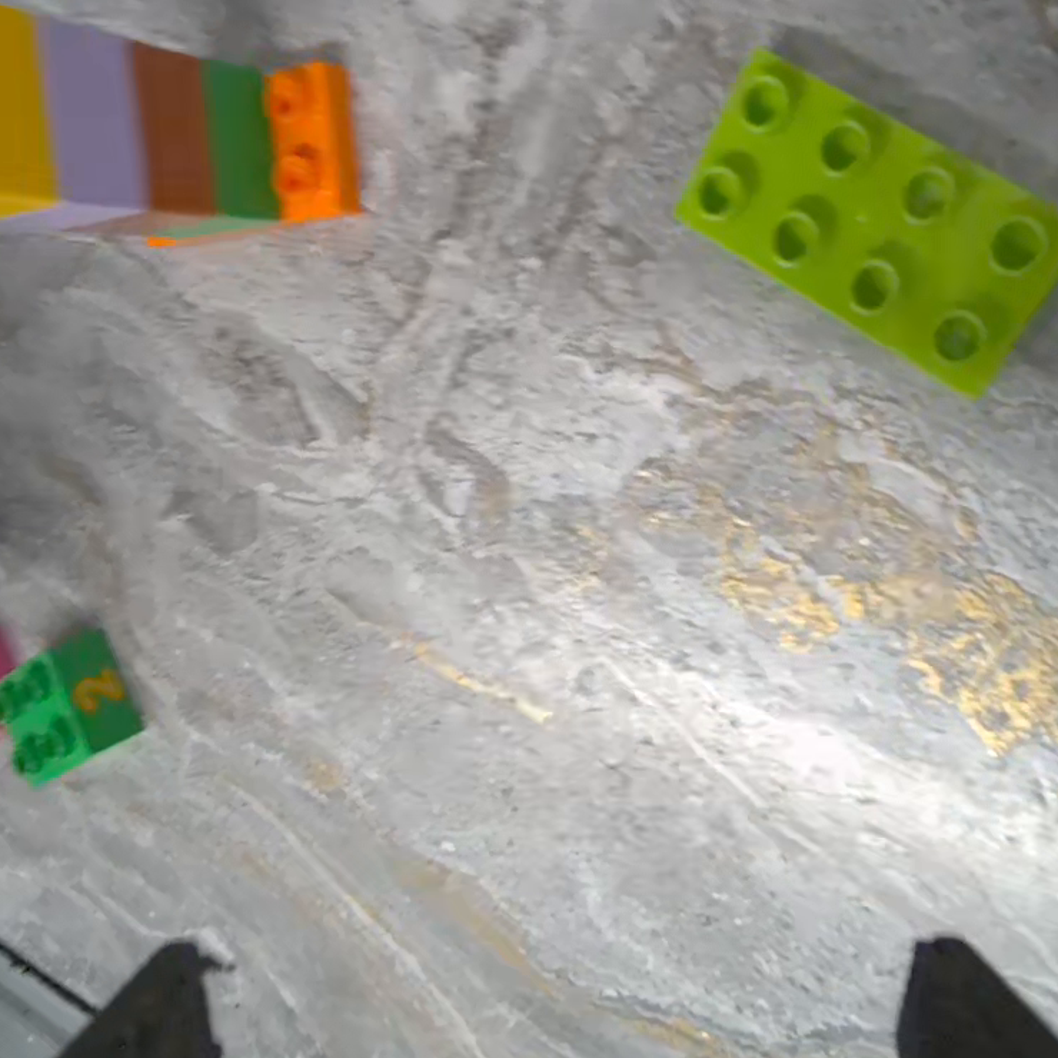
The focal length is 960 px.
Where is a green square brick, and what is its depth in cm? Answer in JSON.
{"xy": [891, 230], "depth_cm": 16.7}
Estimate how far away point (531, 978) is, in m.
0.23
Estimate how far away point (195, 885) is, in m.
0.28
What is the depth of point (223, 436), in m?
0.26
